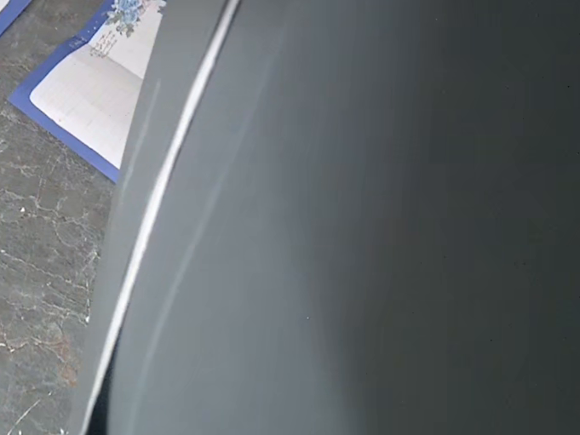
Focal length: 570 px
**Question:** What depth would a depth sensor at the camera report for the spot at pixel (77,55) (millimeters)? No need to be exact.
**Answer:** Maybe 447 mm.

**Question:** Which is closest to the camera between the spot at pixel (21,214) and the spot at pixel (125,31)?
**Answer:** It looks like the spot at pixel (21,214) is nearer.

**Question:** How far does the spot at pixel (6,23) lie from the point of view of this shot (millimeters)? No need to be exact.
**Answer:** Around 446 mm.

**Question:** If I'm looking through this camera, how far away is the spot at pixel (94,95) (millimeters)? No need to be exact.
**Answer:** Estimated at 434 mm.

**Question:** Find the distance between the spot at pixel (125,31) and the spot at pixel (94,95). (Unit: millimeters) No need to be exact.
**Answer:** They're about 69 mm apart.

**Question:** How far is the spot at pixel (21,214) to the spot at pixel (6,23) (millimeters)? No need to be exact.
**Answer:** roughly 174 mm

